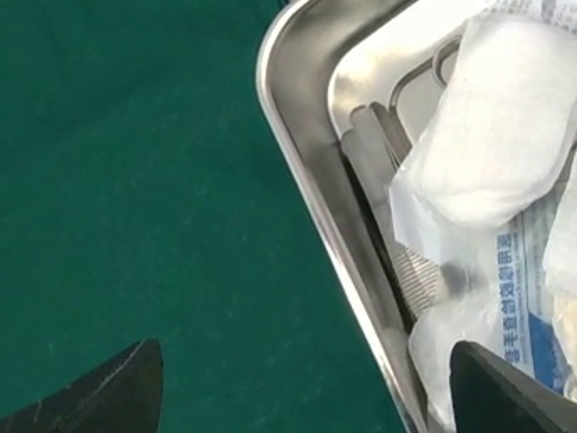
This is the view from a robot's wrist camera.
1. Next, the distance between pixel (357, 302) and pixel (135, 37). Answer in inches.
8.0in.
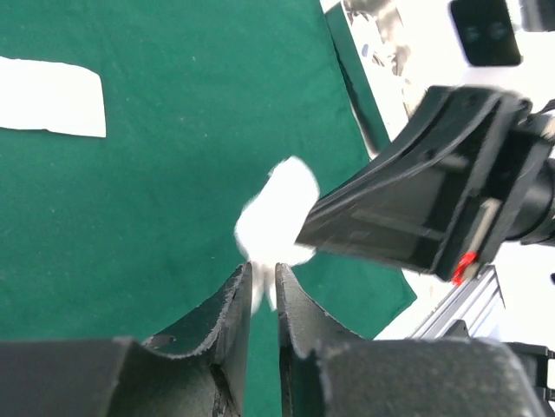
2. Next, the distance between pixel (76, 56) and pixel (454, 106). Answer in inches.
10.4in.
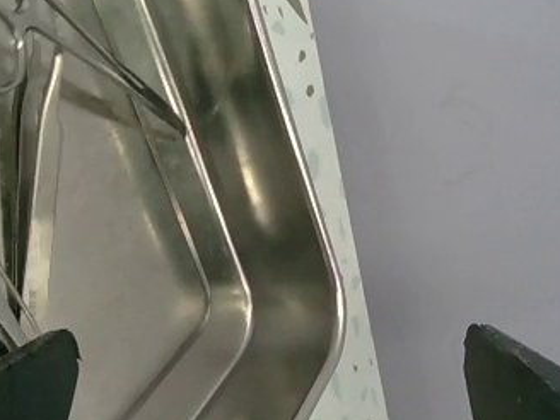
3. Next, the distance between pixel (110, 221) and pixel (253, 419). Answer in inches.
3.6in.
